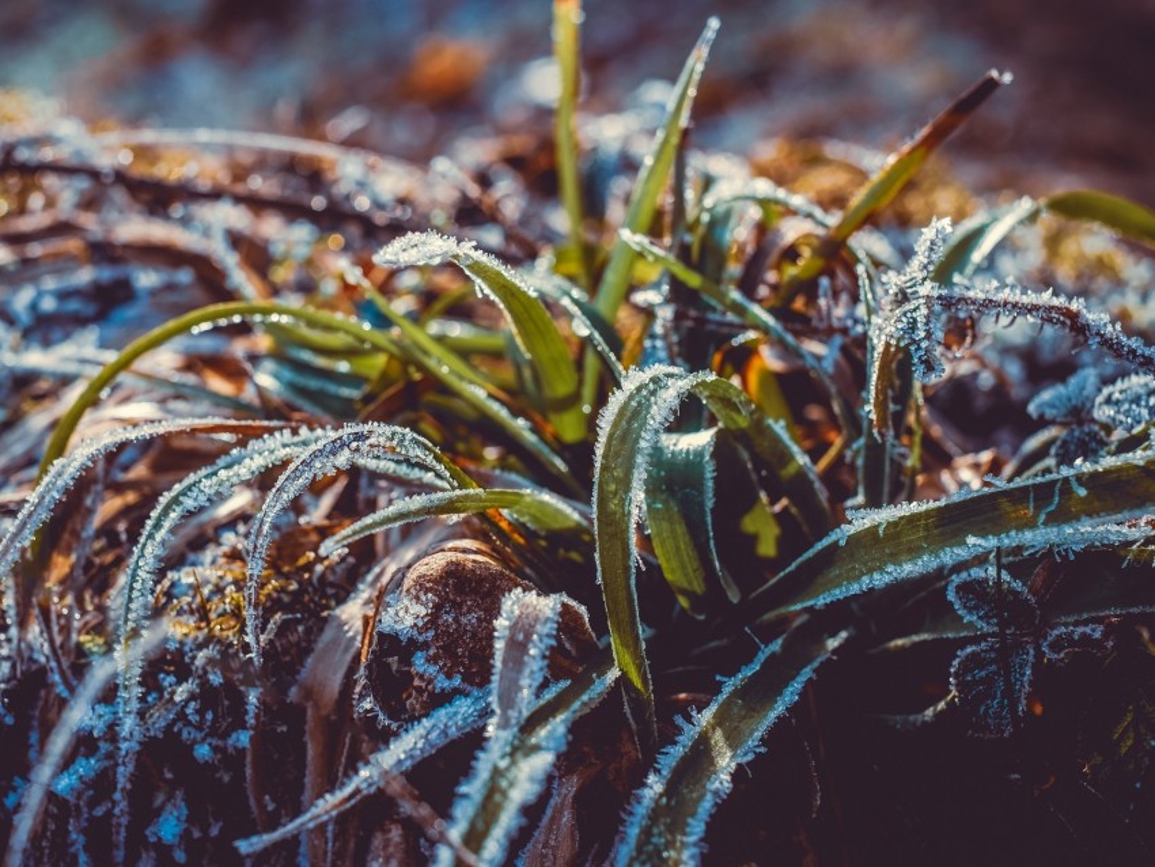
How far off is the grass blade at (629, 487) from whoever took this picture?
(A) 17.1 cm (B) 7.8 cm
(A) 17.1 cm
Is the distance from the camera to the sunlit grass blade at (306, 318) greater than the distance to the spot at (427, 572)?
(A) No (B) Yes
(B) Yes
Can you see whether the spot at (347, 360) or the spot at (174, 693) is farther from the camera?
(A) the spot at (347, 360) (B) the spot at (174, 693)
(A) the spot at (347, 360)
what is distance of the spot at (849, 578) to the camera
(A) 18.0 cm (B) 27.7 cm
(A) 18.0 cm
